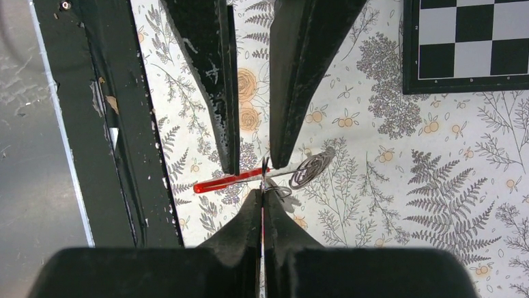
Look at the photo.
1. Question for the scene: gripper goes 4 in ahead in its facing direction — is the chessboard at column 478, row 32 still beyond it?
Yes
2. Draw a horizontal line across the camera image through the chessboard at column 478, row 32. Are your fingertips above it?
No
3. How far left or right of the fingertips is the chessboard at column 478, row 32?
Right 22 cm
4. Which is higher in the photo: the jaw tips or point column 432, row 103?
Point column 432, row 103
